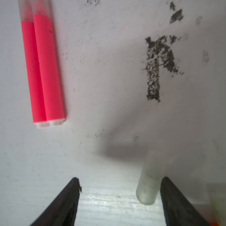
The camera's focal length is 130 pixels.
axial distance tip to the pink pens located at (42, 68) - 5.7 cm
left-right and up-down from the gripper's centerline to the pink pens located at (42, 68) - left: 6.9 cm, then up: 6.8 cm
